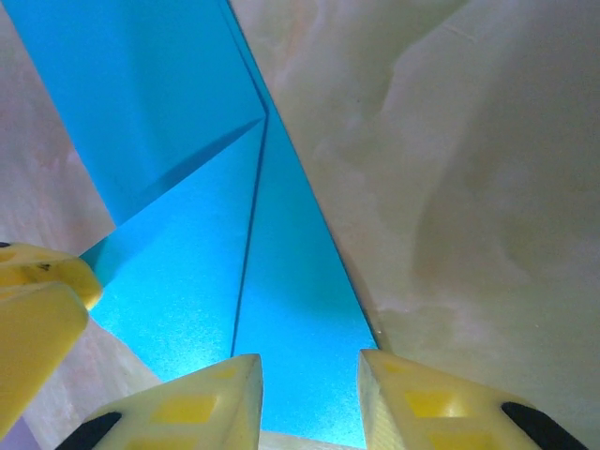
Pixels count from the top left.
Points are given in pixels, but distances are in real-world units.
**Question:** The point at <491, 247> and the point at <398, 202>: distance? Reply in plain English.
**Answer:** In the real scene, the point at <491, 247> and the point at <398, 202> are separated by 2 centimeters, point to point.

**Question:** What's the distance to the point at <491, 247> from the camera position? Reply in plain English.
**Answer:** Along the camera's viewing axis, the point at <491, 247> is 7 centimeters out.

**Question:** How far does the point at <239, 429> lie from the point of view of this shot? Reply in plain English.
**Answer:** Seen from the camera, the point at <239, 429> lies at a depth of 7 centimeters.

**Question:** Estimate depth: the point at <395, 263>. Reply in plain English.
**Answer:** The point at <395, 263> has a depth from the camera of 9 centimeters.

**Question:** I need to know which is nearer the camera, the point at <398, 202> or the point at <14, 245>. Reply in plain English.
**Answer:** Looking at the point at <398, 202> and the point at <14, 245>, the camera sits closer to the point at <398, 202>.

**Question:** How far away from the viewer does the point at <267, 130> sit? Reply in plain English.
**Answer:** Along the camera's viewing axis, the point at <267, 130> is 9 centimeters out.

